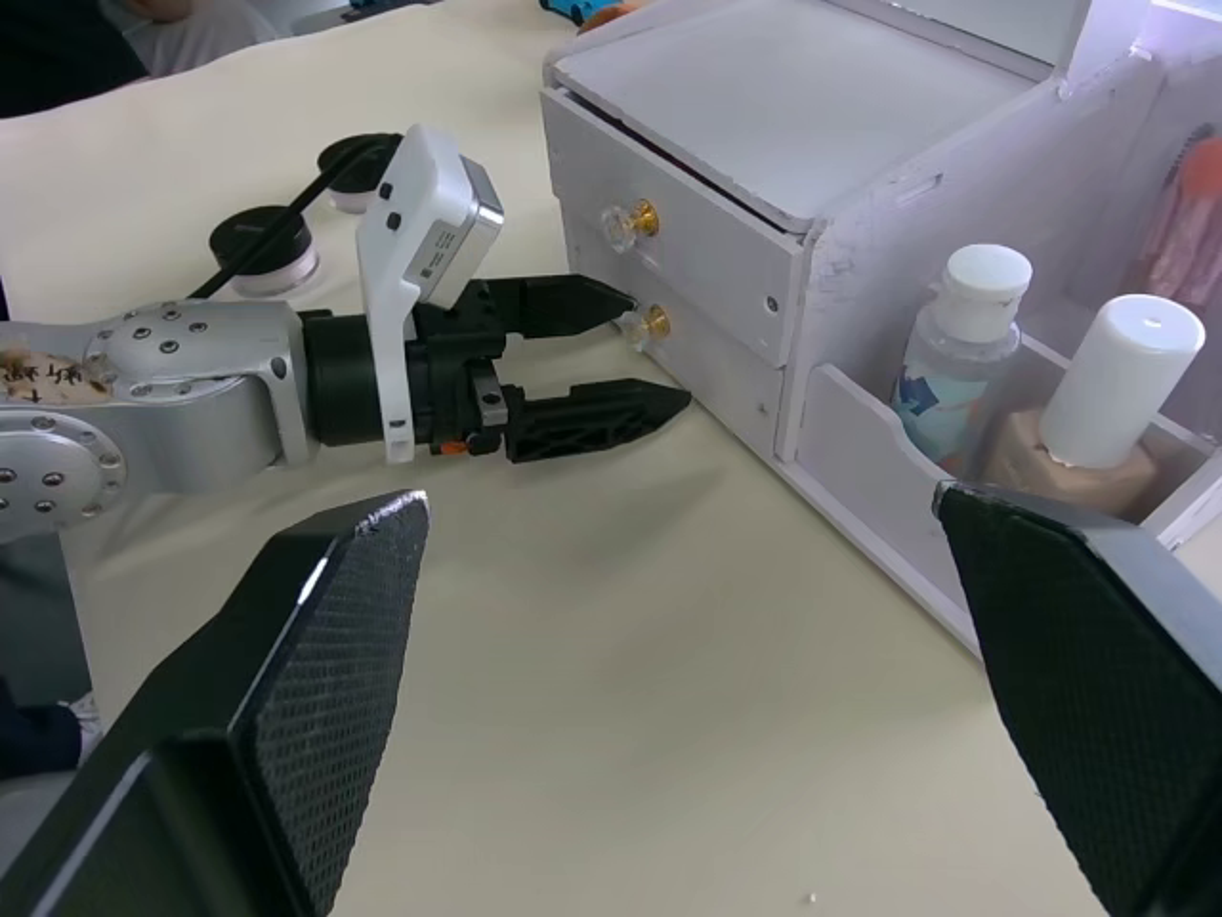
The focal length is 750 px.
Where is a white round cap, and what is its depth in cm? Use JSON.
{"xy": [1142, 339], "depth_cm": 18.5}
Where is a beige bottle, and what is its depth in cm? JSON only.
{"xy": [1075, 449], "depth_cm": 20.9}
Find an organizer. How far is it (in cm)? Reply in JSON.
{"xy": [816, 148], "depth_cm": 24.7}
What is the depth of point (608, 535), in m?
0.290
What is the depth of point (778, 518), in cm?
29.1
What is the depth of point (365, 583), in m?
0.078
